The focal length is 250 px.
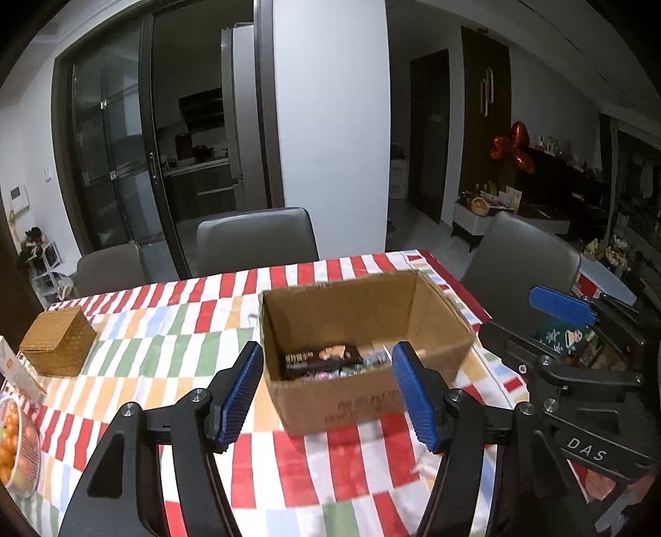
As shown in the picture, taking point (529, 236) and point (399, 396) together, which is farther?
point (529, 236)

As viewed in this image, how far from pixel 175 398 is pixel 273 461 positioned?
20.2 cm

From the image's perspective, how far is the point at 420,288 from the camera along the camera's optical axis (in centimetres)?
36.0

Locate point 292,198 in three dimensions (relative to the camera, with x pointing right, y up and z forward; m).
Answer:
(-0.191, 0.448, 1.323)

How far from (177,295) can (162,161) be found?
3.345 meters

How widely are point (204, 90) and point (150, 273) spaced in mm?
2530

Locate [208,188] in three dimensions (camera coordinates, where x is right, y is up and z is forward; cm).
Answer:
(-155.8, 122.4, 292.4)

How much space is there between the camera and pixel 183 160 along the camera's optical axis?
2.877 meters

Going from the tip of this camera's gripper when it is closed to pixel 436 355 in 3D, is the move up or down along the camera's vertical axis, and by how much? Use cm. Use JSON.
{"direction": "down", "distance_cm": 4.1}

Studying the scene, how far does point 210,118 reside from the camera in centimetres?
260.4

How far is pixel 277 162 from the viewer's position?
3.919ft

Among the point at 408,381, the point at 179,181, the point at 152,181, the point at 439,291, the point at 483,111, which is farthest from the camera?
the point at 179,181

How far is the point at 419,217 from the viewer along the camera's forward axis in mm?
2894

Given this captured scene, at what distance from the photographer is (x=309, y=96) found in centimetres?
101.6

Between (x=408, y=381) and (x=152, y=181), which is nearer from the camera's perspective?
(x=408, y=381)

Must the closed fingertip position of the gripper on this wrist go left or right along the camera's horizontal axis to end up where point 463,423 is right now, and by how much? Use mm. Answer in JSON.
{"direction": "right", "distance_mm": 42}

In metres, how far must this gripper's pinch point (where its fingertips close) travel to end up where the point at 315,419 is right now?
0.186

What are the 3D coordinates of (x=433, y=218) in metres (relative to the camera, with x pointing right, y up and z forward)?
(1.297, 0.761, 2.837)

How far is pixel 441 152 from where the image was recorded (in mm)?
2378

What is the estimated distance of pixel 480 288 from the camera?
78.8 cm

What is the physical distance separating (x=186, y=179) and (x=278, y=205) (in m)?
2.350

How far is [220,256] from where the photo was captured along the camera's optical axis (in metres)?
0.729

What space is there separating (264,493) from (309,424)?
0.118 m

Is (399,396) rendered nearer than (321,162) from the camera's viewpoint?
Yes

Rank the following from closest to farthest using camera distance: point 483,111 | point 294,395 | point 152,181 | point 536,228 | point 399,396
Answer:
1. point 294,395
2. point 399,396
3. point 536,228
4. point 152,181
5. point 483,111

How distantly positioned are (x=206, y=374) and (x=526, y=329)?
2.802ft

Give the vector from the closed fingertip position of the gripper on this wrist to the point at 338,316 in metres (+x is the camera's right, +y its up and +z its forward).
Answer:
(0.016, -0.017, 0.242)
